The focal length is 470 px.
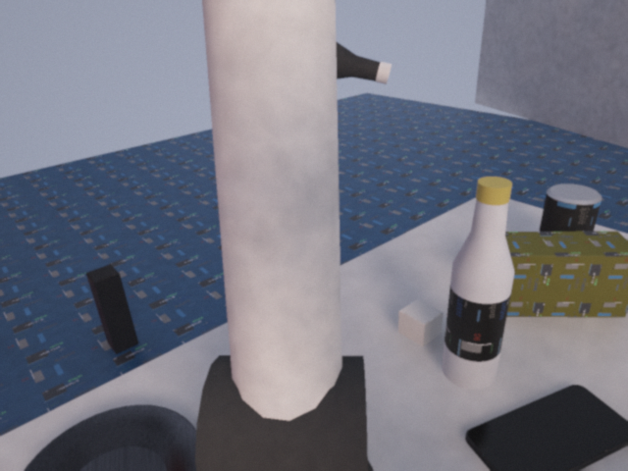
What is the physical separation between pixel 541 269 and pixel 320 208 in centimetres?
41.8

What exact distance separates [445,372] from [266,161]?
375 mm

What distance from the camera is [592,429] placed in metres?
0.459

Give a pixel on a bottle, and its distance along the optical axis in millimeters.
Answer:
(480, 291), 463 millimeters

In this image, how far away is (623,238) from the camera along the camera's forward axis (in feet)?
2.011

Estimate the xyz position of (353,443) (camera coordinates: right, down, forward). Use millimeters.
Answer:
(25, 133, 304)

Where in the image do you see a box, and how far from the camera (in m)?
(568, 274), 0.593 m

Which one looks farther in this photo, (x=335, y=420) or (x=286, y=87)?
(x=335, y=420)

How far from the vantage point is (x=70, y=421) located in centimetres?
50.7

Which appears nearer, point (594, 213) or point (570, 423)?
point (570, 423)

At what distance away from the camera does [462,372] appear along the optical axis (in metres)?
0.515

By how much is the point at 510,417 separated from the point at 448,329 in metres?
0.103

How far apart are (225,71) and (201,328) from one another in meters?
1.937

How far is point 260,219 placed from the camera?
0.280 meters

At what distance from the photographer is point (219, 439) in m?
0.310

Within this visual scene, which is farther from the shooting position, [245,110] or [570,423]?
[570,423]

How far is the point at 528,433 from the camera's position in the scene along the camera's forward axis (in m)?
0.458

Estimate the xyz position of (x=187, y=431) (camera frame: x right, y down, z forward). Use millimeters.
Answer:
(-123, 191, 463)

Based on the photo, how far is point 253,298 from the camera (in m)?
0.294
